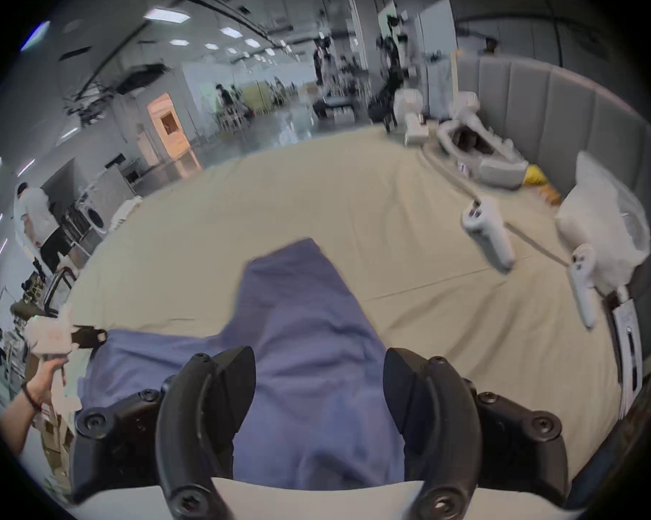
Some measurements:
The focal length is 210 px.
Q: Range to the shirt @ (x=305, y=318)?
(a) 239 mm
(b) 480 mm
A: a
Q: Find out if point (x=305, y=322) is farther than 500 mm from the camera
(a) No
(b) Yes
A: a
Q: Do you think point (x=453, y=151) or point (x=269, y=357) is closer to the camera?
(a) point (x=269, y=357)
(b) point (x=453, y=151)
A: a
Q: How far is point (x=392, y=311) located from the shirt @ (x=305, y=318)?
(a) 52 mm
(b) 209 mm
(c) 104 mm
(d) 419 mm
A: c
